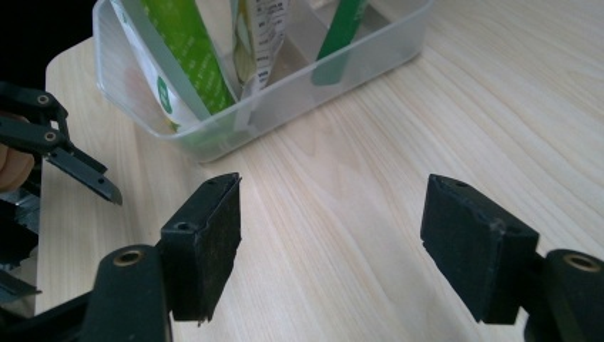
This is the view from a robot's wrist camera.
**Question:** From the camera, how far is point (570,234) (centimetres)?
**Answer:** Measured from the camera, point (570,234) is 16.7cm away.

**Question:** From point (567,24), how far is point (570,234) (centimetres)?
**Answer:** Between point (567,24) and point (570,234), the distance is 17.1cm.

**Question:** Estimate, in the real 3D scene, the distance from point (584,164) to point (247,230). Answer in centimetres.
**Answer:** A string stretched from point (584,164) to point (247,230) would measure 21.5cm.

